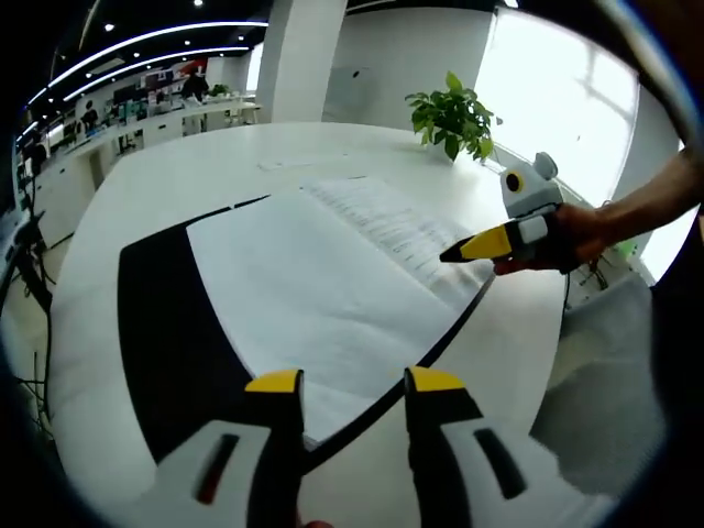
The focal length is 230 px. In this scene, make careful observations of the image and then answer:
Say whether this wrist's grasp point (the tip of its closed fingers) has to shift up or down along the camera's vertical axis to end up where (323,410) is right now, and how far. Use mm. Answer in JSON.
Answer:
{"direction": "down", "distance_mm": 42}

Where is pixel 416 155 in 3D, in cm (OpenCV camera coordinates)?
(22.8, -40.0, 76.5)

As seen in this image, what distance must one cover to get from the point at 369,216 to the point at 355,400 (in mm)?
246

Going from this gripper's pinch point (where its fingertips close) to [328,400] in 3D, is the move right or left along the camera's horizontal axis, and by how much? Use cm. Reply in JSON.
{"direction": "left", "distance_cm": 2.2}

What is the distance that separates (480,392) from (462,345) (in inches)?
2.00

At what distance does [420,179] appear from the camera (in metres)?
0.539

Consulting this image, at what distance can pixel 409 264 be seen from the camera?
0.856ft

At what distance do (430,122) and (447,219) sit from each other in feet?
1.932

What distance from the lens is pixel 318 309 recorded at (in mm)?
198

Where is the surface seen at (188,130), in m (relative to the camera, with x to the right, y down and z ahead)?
(-3.031, -2.450, 2.880)

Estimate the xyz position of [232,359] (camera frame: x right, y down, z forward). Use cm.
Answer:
(-9.3, 7.3, 14.9)

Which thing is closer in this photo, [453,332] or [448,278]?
[453,332]

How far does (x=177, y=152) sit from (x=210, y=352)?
676 mm

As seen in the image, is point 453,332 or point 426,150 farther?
point 426,150

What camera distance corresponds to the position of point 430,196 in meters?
0.462

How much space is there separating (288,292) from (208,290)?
0.265 feet

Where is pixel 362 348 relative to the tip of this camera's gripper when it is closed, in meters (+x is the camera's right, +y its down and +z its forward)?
(0.003, 0.009, 0.061)

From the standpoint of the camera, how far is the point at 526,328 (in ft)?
0.742

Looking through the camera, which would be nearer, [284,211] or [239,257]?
[239,257]

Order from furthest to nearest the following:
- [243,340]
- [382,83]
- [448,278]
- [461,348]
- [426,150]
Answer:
[382,83]
[426,150]
[448,278]
[461,348]
[243,340]

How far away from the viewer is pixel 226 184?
1.155 ft

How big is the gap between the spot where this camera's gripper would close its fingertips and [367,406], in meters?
0.051

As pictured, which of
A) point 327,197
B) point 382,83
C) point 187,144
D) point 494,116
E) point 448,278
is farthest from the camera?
point 382,83

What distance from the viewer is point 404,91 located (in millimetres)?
2224

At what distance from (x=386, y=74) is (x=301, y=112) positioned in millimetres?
1227

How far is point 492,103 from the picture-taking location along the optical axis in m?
1.666

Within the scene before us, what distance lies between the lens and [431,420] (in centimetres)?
6.1
